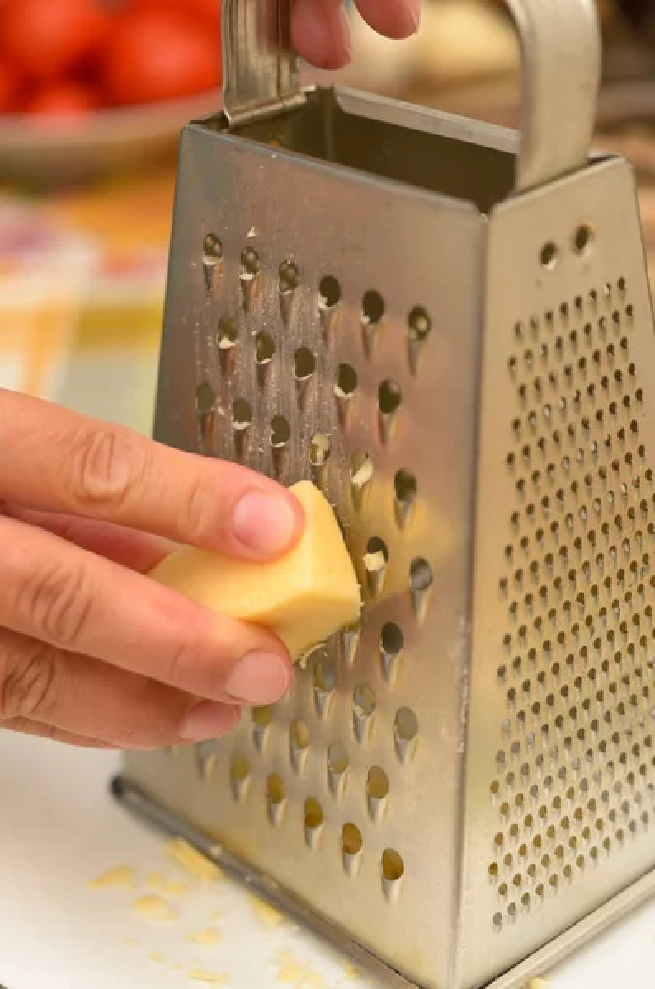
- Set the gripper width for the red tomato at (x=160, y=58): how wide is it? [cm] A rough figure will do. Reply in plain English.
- Maybe 6 cm.
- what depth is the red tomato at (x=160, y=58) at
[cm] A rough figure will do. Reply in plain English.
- Depth: 96 cm.
